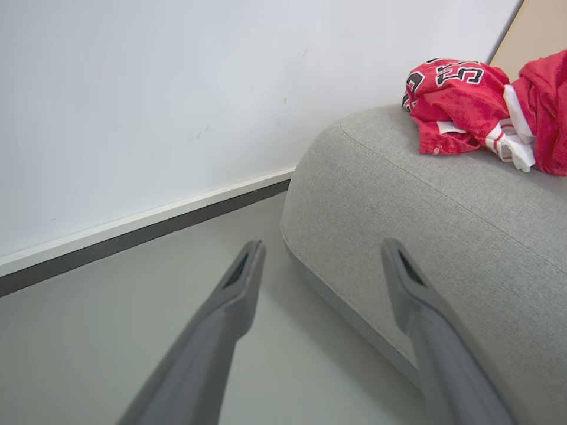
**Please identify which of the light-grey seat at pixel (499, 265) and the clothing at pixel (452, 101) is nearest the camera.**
the light-grey seat

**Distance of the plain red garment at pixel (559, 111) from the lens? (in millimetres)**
286 millimetres

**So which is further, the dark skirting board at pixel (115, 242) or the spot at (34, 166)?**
the dark skirting board at pixel (115, 242)

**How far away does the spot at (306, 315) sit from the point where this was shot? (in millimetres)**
525 millimetres

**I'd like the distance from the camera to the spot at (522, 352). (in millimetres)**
257 millimetres

